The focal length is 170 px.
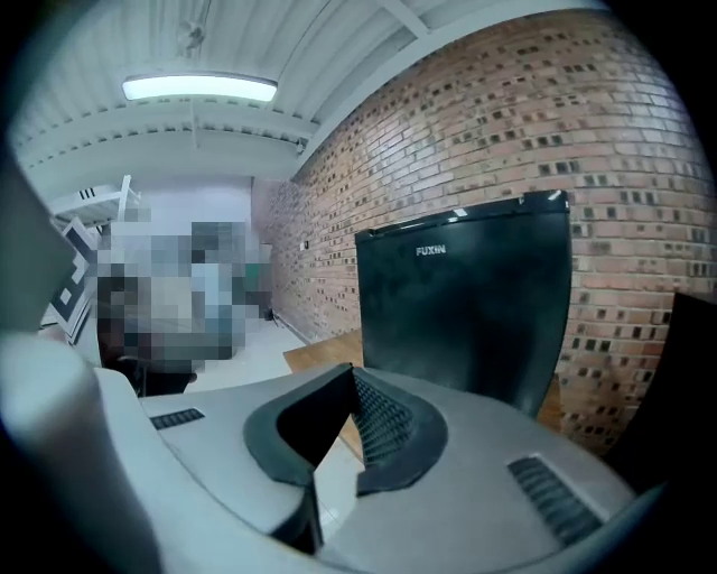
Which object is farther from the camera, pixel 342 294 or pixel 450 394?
pixel 342 294

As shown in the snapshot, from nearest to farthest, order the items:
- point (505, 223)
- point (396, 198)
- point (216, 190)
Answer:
point (505, 223), point (396, 198), point (216, 190)

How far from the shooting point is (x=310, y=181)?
175.9cm

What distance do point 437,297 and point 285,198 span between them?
288.7 centimetres

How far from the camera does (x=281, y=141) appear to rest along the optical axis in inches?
71.60

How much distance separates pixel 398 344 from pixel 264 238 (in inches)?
176.40

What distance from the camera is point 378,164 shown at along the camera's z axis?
1009mm

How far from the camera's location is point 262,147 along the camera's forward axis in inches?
67.19

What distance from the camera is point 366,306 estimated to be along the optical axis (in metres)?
0.42

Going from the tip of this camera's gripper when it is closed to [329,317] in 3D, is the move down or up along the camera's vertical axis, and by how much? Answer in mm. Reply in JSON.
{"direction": "down", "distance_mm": 350}

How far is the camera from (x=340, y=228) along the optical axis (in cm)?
142.9

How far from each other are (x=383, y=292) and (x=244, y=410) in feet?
1.09

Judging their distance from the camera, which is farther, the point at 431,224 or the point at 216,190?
the point at 216,190

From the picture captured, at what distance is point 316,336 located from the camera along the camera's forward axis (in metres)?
2.12

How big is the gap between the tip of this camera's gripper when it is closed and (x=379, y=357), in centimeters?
33.0

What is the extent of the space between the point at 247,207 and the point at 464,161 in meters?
6.11

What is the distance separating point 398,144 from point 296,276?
205.2 centimetres

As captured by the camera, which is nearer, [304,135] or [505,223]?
[505,223]

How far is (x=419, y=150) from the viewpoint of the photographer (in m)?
0.77

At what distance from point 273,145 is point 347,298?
87.82 inches

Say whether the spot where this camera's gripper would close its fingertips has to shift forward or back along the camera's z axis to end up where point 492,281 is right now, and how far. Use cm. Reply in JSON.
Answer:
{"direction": "forward", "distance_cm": 9.2}

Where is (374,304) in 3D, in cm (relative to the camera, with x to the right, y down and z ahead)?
(4.8, 5.7, 39.1)

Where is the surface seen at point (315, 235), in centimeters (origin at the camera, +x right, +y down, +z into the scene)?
(-42.5, -48.0, 179.5)

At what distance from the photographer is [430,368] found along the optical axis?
284mm

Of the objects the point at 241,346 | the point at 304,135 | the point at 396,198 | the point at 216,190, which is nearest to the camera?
the point at 396,198

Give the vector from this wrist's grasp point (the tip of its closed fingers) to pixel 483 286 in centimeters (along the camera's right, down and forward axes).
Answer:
(19.2, -4.4, 10.2)

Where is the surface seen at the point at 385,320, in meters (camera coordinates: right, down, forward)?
(0.070, 0.089, 0.365)
